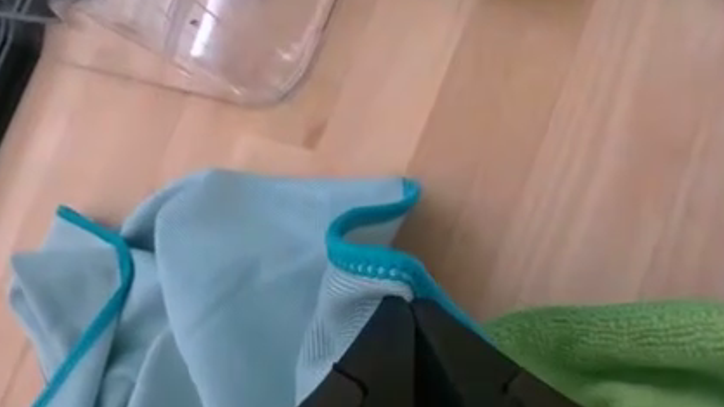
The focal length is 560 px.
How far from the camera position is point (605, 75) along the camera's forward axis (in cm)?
19.9

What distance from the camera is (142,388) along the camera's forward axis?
0.763ft

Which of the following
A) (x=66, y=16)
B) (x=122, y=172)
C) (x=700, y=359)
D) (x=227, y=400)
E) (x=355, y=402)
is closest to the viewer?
(x=355, y=402)

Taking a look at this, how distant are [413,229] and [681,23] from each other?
0.382ft

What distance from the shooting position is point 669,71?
0.620 ft

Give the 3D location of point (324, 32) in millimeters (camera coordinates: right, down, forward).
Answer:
(-18, -80, 267)

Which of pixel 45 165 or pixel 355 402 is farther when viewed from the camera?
pixel 45 165

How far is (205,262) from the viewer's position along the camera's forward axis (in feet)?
0.690

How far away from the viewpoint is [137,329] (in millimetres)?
262

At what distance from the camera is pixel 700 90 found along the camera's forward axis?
0.183 meters

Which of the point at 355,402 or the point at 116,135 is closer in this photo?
the point at 355,402

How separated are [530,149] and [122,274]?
19.8 centimetres

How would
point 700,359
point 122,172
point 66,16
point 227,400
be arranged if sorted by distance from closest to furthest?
point 700,359, point 227,400, point 122,172, point 66,16

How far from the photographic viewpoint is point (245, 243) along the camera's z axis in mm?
213

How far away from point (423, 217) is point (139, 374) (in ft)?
0.456

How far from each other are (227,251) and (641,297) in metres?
0.144

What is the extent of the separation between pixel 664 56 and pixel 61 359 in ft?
0.939

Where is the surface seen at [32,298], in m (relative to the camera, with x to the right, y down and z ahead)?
(-0.166, 0.048, 0.277)

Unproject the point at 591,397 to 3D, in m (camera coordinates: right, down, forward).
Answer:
(0.062, 0.052, 0.149)

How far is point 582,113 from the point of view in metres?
0.199

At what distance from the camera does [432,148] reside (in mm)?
223

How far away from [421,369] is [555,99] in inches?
5.83
